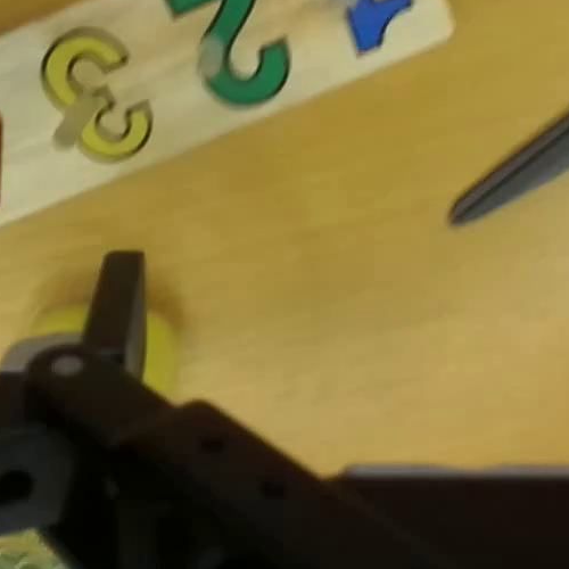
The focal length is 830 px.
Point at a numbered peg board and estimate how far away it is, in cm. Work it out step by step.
Location: (154, 60)
Edge pixels: (67, 8), (137, 169)
Size in the image = √((137 - 67)² + (169 - 8)²) = 176 px
True size ≈ 5.4 cm
Distance = focal length · true size / size in the image = 830 · 5.4 / 176 = 25.5 cm
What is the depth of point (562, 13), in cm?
25.0
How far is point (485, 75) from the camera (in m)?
0.259
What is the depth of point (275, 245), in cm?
28.6
